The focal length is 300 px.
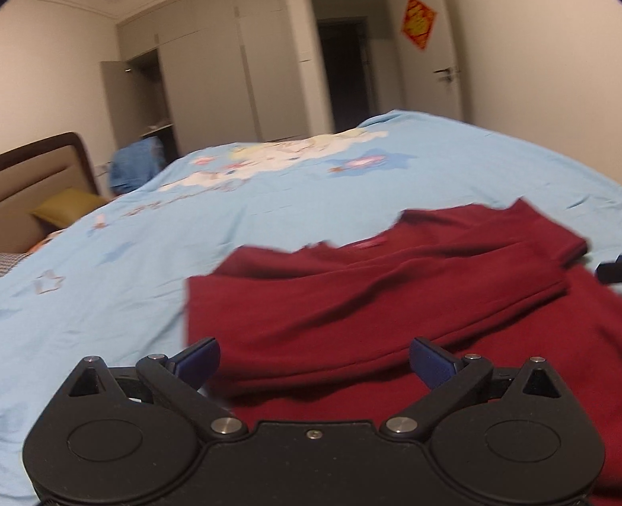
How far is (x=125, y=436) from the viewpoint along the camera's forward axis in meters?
0.05

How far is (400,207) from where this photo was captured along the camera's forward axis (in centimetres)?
48.8

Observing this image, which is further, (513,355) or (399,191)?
(399,191)

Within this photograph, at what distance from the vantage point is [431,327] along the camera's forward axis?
0.716 feet

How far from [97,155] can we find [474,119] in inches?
130.86

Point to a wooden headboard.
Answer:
(36, 183)

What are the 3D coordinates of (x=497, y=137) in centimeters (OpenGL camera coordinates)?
(60.1, 38.2, -77.9)

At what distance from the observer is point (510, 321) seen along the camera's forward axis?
212 millimetres

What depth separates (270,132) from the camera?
2689 mm

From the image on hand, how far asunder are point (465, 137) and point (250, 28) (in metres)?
2.47

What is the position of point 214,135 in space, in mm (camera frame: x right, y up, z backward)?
(-934, 1148, -2640)

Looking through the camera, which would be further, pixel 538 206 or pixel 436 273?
pixel 538 206

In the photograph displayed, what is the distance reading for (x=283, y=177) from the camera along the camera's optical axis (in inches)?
32.12

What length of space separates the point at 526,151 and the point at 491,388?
862mm

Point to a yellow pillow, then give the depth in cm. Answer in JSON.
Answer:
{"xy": [68, 207], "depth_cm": 120.0}

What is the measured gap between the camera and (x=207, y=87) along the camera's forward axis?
2.42m

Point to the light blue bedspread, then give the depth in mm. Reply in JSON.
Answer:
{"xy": [271, 216], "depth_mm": 542}

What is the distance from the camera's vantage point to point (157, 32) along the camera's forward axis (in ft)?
6.87

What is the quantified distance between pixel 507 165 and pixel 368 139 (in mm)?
651

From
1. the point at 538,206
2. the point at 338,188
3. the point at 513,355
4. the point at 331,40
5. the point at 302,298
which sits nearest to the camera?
the point at 513,355
